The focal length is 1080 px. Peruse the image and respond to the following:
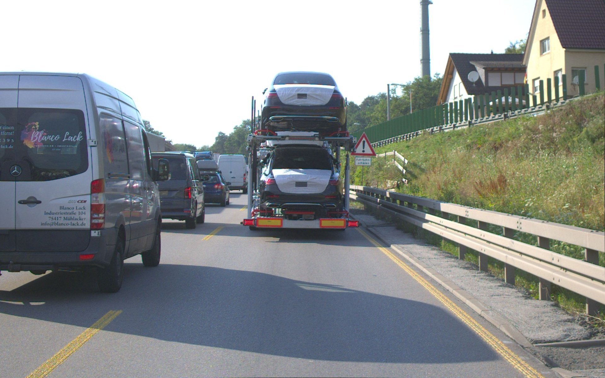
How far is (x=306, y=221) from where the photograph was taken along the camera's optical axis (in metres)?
25.0

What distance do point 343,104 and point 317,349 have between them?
13.9 m

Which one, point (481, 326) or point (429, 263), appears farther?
point (429, 263)

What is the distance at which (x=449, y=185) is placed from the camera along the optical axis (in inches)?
1550

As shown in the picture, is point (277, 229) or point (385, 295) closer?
point (385, 295)

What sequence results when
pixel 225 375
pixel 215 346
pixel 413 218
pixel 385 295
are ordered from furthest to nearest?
pixel 413 218 → pixel 385 295 → pixel 215 346 → pixel 225 375

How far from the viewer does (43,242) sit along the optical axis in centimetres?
1163

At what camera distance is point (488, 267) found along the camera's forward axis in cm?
1661

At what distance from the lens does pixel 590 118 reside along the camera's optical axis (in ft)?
136

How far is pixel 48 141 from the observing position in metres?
11.6

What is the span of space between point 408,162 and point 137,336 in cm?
4479

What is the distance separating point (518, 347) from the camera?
9428 mm

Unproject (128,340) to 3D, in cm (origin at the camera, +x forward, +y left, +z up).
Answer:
(967, 154, -138)

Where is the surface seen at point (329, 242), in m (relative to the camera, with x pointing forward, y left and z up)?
(22.99, -0.62, -1.21)

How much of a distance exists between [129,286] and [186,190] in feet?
42.9

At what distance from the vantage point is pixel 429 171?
161ft

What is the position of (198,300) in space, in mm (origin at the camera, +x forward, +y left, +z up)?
(12631, 1199, -1342)

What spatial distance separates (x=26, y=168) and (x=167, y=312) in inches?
85.1

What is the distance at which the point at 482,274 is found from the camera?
15.5 m

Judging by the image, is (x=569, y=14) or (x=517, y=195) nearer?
(x=517, y=195)

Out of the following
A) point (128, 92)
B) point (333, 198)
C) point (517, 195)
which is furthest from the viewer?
point (517, 195)

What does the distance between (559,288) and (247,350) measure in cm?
487

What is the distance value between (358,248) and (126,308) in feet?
31.6
